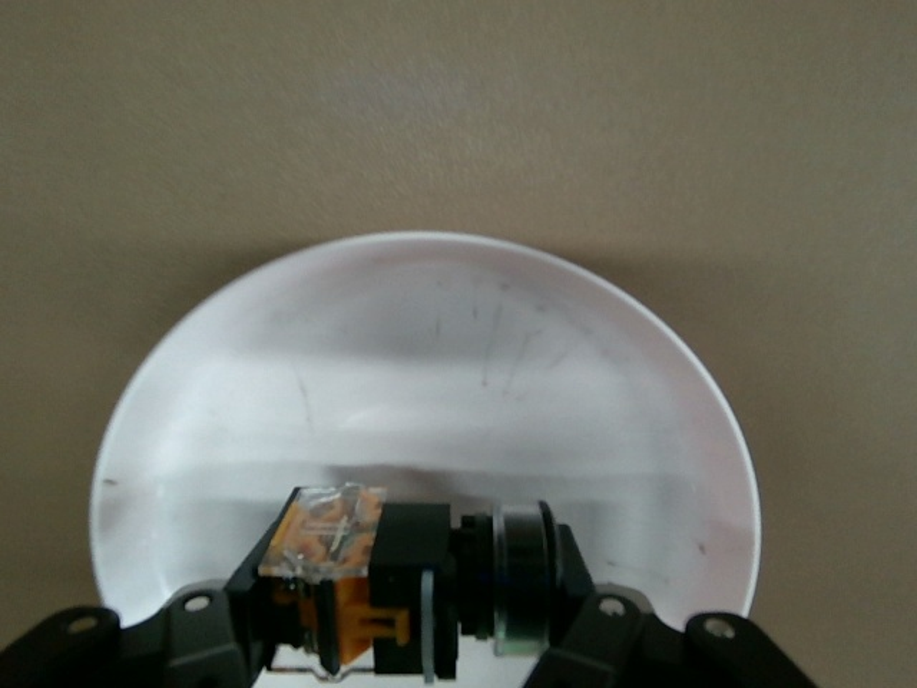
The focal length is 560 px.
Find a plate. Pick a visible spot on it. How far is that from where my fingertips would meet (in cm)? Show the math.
Where the fingertips would meet: pixel (425, 548), depth ≈ 16.4 cm
Plate: pixel (469, 371), depth ≈ 15.6 cm
Forward = object depth - fingertip depth = 15.6 - 16.4 = -0.8 cm
Right of the fingertips ≈ 1.3 cm
Down from the fingertips ≈ -5.3 cm
Straight-line distance = √(forward² + right² + down²) = √((-0.8)² + 1.3² + (-5.3)²) = 5.5 cm
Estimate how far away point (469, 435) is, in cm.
16.1
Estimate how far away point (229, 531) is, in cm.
16.7
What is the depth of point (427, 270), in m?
0.145
